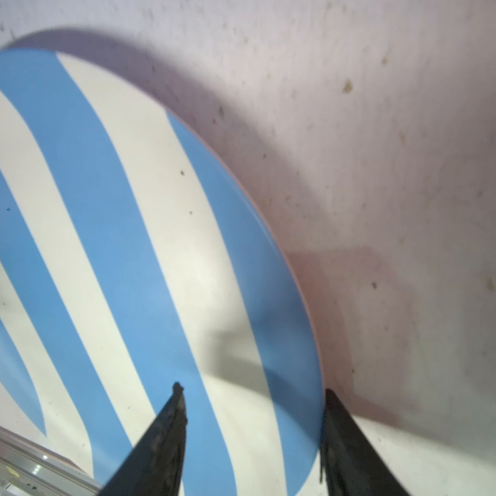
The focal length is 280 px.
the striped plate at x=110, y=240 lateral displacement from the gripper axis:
4.8 cm left.
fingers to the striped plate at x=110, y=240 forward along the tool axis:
2.7 cm.
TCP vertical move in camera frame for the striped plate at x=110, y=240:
Up.
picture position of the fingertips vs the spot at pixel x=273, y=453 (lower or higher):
Higher.
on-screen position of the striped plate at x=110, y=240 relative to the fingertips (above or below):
Above.
